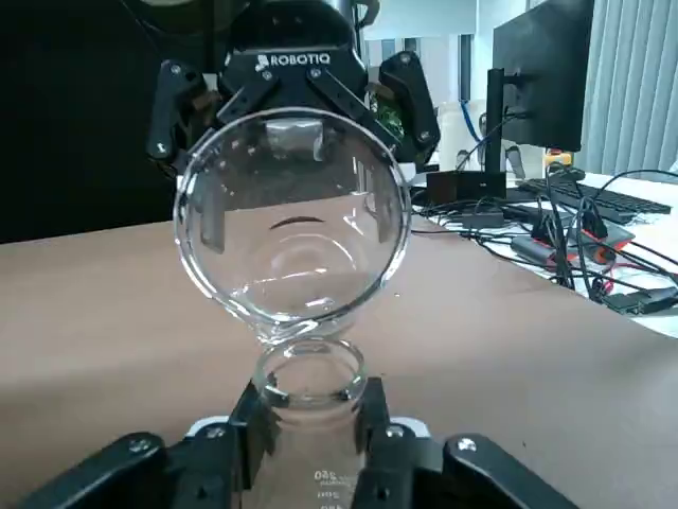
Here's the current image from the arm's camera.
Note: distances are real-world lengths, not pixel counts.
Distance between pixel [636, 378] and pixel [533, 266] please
Somewhere around 29.0 centimeters.
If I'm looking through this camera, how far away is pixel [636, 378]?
36.9 centimeters from the camera.
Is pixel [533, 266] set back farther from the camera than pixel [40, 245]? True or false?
False.
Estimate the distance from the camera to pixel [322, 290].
About 17.2 centimeters.
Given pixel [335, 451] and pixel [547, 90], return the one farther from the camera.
Pixel [547, 90] is further.
